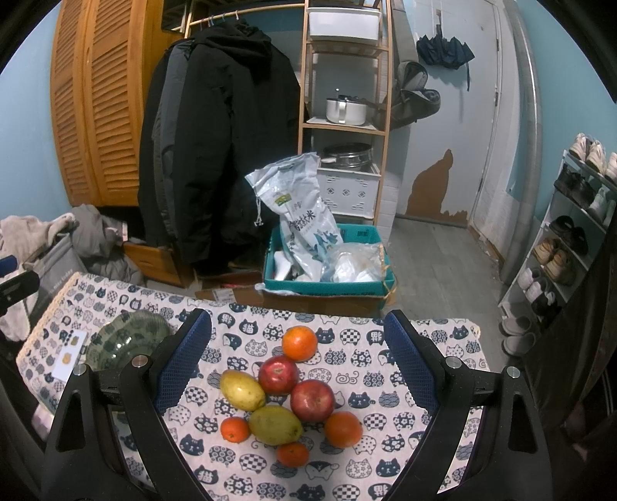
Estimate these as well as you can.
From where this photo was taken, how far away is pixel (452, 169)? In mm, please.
1376 millimeters
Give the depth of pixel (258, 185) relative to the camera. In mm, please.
576 millimeters
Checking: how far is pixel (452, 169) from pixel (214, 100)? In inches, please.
62.5 inches
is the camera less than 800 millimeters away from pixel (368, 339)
Yes
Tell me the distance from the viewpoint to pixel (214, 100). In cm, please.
52.9 centimeters
